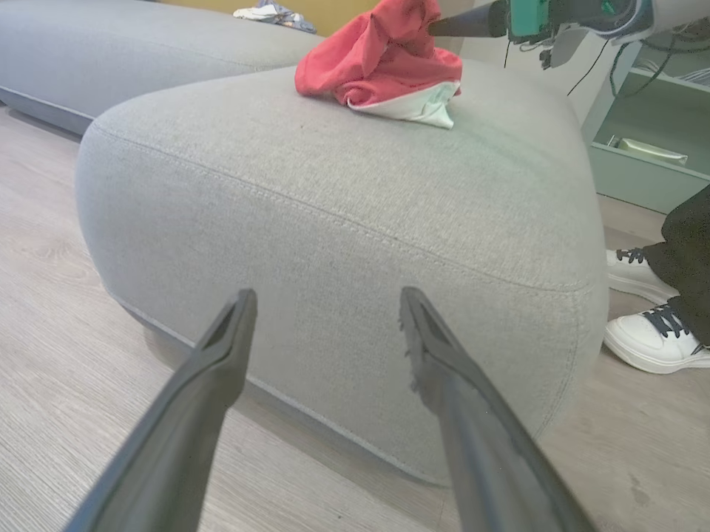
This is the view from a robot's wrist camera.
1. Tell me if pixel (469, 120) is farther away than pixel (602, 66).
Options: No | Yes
No
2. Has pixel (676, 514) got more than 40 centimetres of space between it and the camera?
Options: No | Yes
Yes
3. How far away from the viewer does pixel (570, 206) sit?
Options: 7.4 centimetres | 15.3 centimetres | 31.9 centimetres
31.9 centimetres
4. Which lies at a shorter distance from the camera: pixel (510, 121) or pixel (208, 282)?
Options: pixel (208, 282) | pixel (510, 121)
pixel (208, 282)
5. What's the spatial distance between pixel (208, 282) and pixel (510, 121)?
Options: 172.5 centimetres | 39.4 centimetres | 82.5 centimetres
39.4 centimetres
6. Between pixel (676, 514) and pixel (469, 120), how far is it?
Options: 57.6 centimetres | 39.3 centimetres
57.6 centimetres
